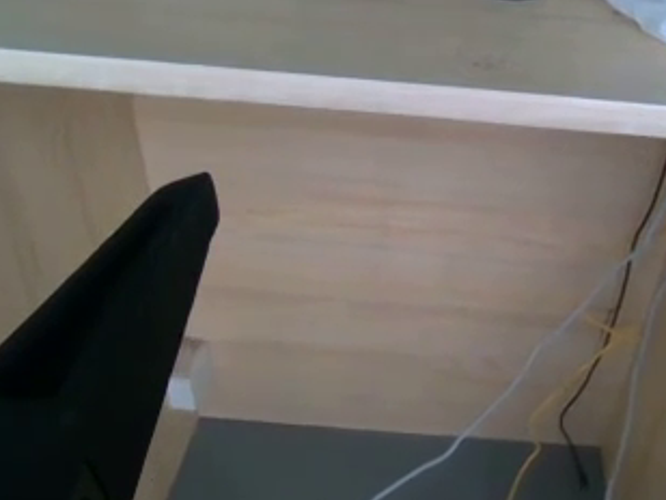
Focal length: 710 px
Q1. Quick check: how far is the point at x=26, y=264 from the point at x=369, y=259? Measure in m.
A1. Somewhere around 0.429m.

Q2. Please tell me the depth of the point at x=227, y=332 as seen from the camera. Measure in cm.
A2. Somewhere near 110.4cm.

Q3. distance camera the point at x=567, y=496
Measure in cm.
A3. Roughly 106.7cm.

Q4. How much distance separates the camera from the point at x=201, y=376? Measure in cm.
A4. I'd estimate 112.6cm.

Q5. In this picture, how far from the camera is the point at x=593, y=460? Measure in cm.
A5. It's 109.6cm away.

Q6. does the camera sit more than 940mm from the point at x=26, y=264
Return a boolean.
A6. false

